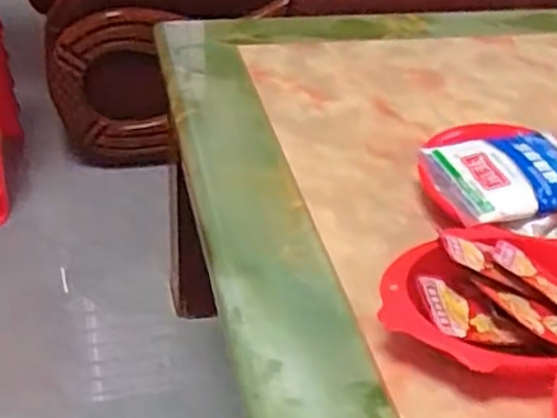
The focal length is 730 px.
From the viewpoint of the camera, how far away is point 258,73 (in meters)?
0.914

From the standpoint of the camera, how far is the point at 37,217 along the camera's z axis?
1.436m

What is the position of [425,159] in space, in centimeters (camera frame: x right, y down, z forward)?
(14.6, -4.9, 72.1)

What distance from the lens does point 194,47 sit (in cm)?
98.2

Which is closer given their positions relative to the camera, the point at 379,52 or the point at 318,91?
the point at 318,91

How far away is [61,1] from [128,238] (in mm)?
510

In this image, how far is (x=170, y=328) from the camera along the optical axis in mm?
1278

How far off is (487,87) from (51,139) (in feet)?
3.329

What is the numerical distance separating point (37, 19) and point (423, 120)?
0.905 m

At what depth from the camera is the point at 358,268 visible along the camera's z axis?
647 millimetres

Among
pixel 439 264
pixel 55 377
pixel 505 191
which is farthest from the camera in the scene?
pixel 55 377

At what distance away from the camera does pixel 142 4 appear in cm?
144.2

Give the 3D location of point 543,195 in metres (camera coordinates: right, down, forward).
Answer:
(0.244, -0.012, 0.669)

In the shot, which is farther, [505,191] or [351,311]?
[505,191]

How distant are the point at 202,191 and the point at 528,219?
0.315 meters

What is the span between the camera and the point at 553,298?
563mm

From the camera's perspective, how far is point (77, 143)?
1576 mm

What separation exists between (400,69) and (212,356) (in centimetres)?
56.4

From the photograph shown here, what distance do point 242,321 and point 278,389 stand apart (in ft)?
0.251

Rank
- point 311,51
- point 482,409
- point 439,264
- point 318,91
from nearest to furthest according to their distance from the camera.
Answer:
point 482,409 < point 439,264 < point 318,91 < point 311,51

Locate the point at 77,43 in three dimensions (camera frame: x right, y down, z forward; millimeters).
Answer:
(-383, -314, 1390)

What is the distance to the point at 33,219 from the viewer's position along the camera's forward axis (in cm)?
143.3

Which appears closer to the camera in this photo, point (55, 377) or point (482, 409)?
point (482, 409)
